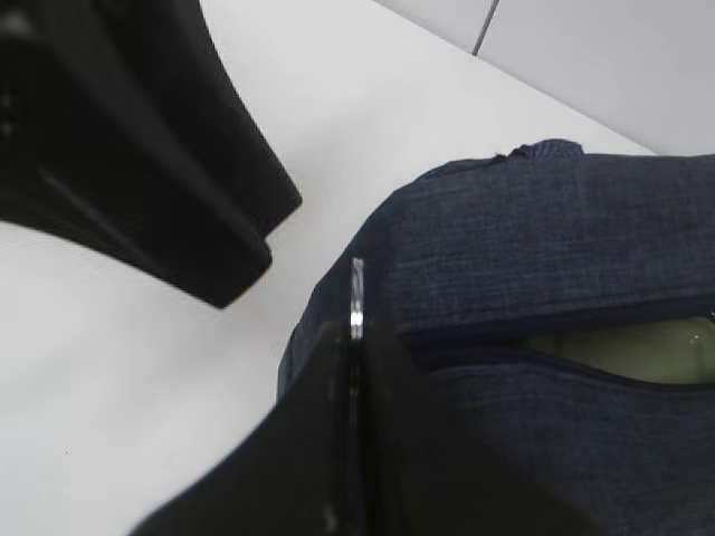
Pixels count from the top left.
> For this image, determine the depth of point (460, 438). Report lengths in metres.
~0.076 m.
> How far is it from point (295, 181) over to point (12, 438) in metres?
~0.254 m.
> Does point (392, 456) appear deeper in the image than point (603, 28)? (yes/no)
No.
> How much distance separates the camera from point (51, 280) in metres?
~0.350 m.
